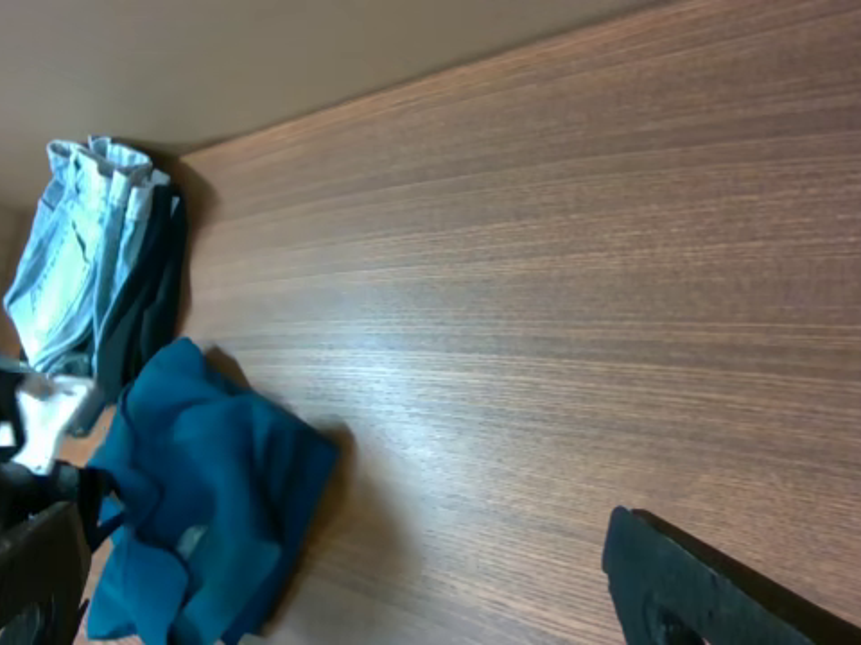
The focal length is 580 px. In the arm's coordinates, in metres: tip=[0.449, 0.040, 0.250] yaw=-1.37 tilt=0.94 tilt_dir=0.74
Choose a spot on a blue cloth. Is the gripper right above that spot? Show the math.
Blue cloth: at (217, 464)
Going straight down, the gripper lands at: (654, 528)
Error right in the picture ≈ -0.271 m
Error up in the picture ≈ 0.041 m
Picture right, in the arm's axes = (cos(yaw), sin(yaw)) = (cos(-1.37), sin(-1.37)) = (0.199, -0.980)
Picture up, in the arm's axes = (-sin(yaw), cos(yaw)) = (0.980, 0.199)
Move = error right · picture right + error up · picture up = -0.271 · (0.199, -0.980) + 0.041 · (0.980, 0.199) = (-0.014, 0.274) m
Goal = tip + move = (0.449, 0.040) + (-0.014, 0.274) = (0.435, 0.314) m
Distance to move = √((-0.014)² + 0.274²) = 0.274 m
Lined up (within 0.02 m)? 0.274 ≥ 0.02, so no
